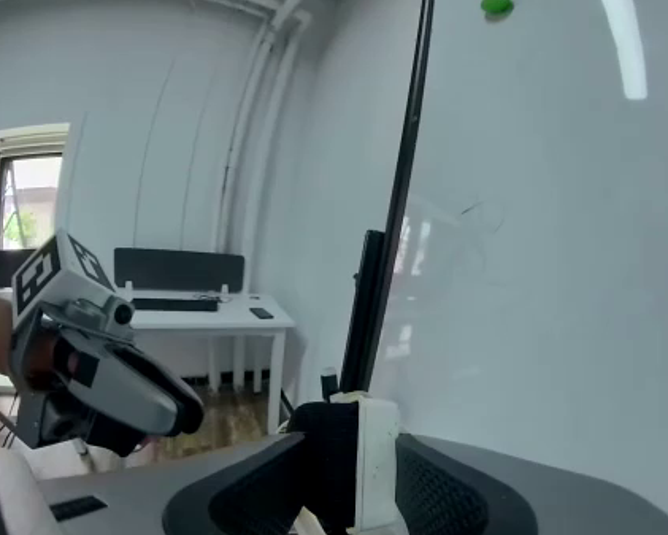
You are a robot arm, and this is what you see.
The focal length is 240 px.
I'm wondering how far the point at (321, 308) is from the eraser at (340, 461). Use centimeters. A rough figure will do. about 105 cm
I'm wondering how far the point at (268, 373) is from the point at (357, 211). Use centimeters. A rough figure will do. about 140 cm
I'm wondering how far the point at (533, 132) is from the point at (521, 262). Use centimeters. A rough figure will do. about 9 cm
